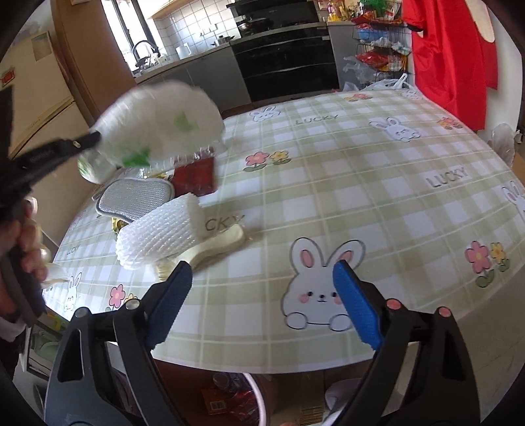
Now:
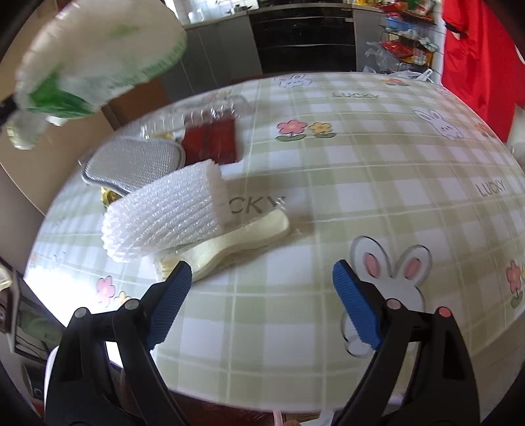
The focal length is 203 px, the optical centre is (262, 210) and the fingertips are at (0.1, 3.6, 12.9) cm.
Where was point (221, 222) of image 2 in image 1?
[199, 237]
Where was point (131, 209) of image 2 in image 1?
[136, 231]
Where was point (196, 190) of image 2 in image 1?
[179, 215]
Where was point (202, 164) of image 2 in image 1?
[184, 196]
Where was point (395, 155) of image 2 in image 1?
[340, 168]
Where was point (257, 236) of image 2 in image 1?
[221, 244]
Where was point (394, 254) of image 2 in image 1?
[327, 248]
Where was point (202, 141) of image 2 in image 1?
[187, 178]
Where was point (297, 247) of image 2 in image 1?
[250, 249]
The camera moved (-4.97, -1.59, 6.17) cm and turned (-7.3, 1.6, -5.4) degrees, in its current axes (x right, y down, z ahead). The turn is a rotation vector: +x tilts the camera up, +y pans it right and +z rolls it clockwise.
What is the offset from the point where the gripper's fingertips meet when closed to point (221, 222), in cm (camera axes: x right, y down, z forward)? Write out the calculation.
Match in image 1: (199, 237)
Lens distortion: too large to triangulate
Depth ≈ 16.5 cm
Right of the camera = (x - centre x) * depth / focal length = (221 - 262) * 16.5 / 203 = -3.3 cm
Down from the camera = (y - centre y) * depth / focal length = (222 - 210) * 16.5 / 203 = 1.0 cm
From the fingertips = (right, down, depth) - fingertips = (-3.3, 1.0, 16.5) - (0.1, 3.6, 12.9) = (-3.4, -2.6, 3.6) cm
Would closing now pinch that exact spot? no
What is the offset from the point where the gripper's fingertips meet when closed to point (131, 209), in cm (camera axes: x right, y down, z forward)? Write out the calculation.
Match in image 1: (136, 231)
Lens distortion: too large to triangulate
Depth ≈ 15.3 cm
Right of the camera ≈ -11.7 cm
Down from the camera ≈ -0.1 cm
From the fingertips = (right, down, depth) - fingertips = (-11.7, -0.1, 15.3) - (0.1, 3.6, 12.9) = (-11.8, -3.7, 2.4) cm
Would closing now pinch that exact spot? no
